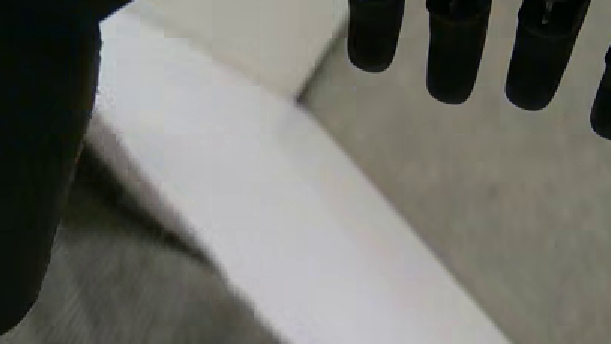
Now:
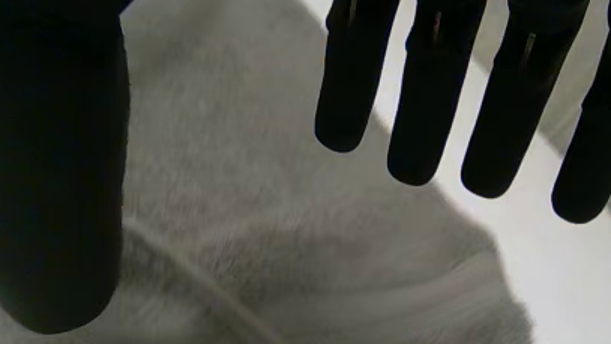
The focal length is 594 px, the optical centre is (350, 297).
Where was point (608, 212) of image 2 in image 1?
out of view
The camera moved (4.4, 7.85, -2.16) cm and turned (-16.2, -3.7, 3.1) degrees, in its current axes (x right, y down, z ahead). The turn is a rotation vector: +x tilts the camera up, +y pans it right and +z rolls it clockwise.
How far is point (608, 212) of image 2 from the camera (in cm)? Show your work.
In image 1: out of view, so can't triangulate
Estimated depth ≈ 55.6 cm
